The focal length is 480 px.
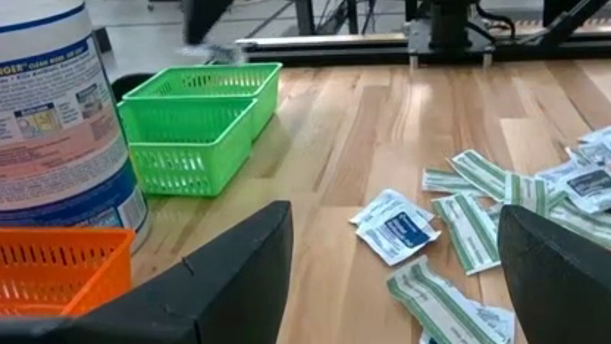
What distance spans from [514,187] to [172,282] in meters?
0.373

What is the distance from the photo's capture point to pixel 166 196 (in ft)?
1.525

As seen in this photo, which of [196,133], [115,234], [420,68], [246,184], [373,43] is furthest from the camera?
[373,43]

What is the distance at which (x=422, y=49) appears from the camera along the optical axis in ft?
2.350

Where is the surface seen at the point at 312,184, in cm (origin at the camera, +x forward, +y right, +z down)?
(45.0, 0.8, 1.1)

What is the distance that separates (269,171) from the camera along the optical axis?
0.481 m

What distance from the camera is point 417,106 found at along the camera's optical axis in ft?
1.900

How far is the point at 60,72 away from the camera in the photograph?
0.310m

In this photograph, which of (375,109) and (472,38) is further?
(472,38)

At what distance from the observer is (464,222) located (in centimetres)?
36.4

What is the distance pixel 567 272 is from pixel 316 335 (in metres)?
0.237

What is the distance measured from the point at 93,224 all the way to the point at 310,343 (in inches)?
6.94

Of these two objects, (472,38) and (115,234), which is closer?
(115,234)

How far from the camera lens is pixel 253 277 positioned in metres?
0.078

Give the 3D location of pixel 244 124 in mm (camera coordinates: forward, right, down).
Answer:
(477, -58, -47)

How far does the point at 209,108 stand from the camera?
0.528 metres

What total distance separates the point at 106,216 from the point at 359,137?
268mm

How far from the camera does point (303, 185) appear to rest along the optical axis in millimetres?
450

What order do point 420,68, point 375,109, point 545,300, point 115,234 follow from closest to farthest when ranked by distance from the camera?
point 545,300 → point 115,234 → point 375,109 → point 420,68

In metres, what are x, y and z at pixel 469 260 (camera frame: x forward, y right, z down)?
(0.329, 0.116, 0.063)

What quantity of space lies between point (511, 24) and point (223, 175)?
56.9 centimetres

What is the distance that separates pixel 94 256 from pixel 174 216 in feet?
0.353

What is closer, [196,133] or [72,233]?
[72,233]
